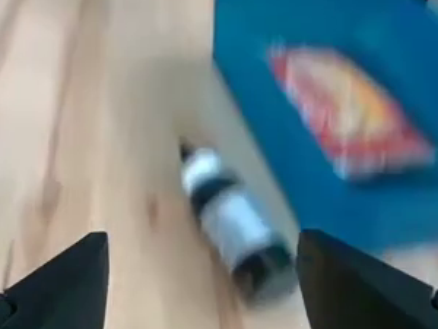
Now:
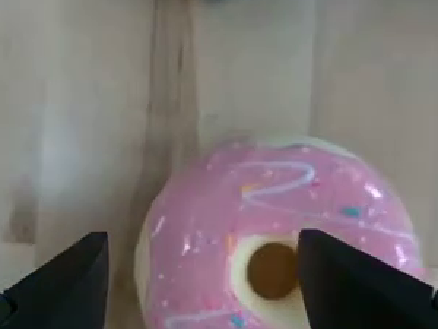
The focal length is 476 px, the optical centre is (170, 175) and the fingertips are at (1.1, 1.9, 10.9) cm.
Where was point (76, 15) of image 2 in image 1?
[173, 321]
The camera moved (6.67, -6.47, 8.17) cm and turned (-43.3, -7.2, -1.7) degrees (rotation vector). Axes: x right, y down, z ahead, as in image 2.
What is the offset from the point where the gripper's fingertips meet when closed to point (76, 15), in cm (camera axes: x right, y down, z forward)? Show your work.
Match in image 1: (173, 321)
Lens distortion: small
With the camera's turn undone = (173, 321) rotated by (43.3, 7.2, 1.7) degrees = (240, -60)
Parallax in x = 240 - 76 = 164 px
Pixels from centre = 240 - 170 = 70 px
Depth = (focal length * move right - pixels from centre * move ahead) / parallax = (476 * 6.67 - 70 * 8.17) / 164 = (3174.92 - 571.9) / 164 = 2603.02 / 164 = 15.9 cm
Right of the camera = (x - centre x) * depth / focal length = (76 - 170) * 15.9 / 476 = -3.1 cm
Down from the camera = (y - centre y) * depth / focal length = (15 - 175) * 15.9 / 476 = -5.3 cm
Offset = (right, down, depth) - fingertips = (-3.1, -5.3, 15.9) - (1.1, 1.9, 10.9) = (-4.2, -7.2, 5.0) cm
Between the fingers? no
